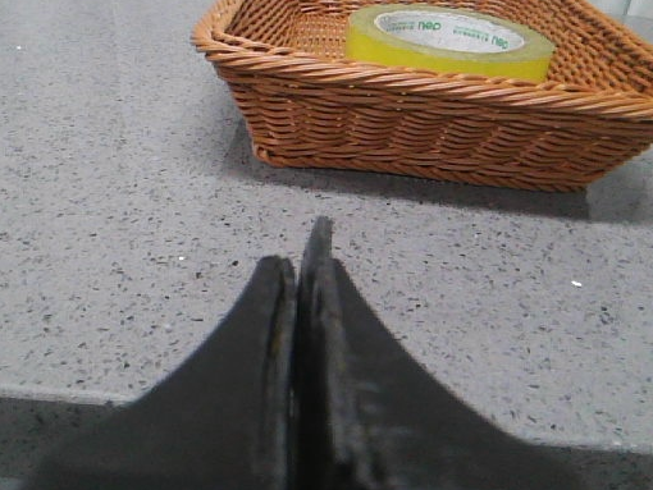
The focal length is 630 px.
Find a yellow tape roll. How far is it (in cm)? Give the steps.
Position in the image: (397, 46)
Edge pixels: (349, 26), (550, 55)
Apparent size = sqrt((550 - 349)**2 + (55 - 26)**2) = 203 px
Actual size ~ 10.3 cm
Depth = focal length * actual size / apparent size = 630 * 10.3 / 203 = 32.0 cm
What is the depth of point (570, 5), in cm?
44.5
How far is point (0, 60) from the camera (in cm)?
42.0
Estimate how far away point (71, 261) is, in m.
0.24
